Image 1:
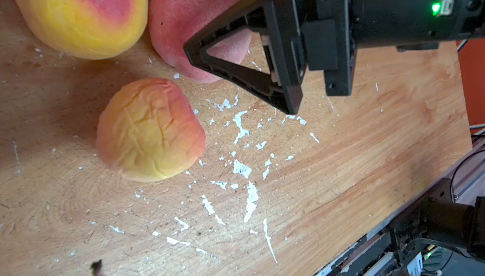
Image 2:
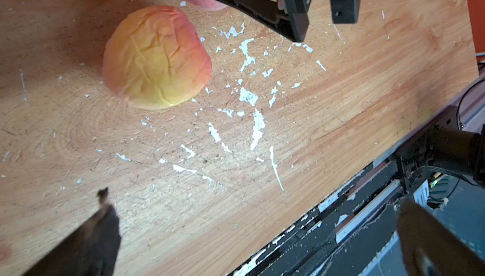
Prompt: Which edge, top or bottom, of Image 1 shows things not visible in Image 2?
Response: top

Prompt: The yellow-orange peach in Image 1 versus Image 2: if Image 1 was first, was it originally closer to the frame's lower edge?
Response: yes

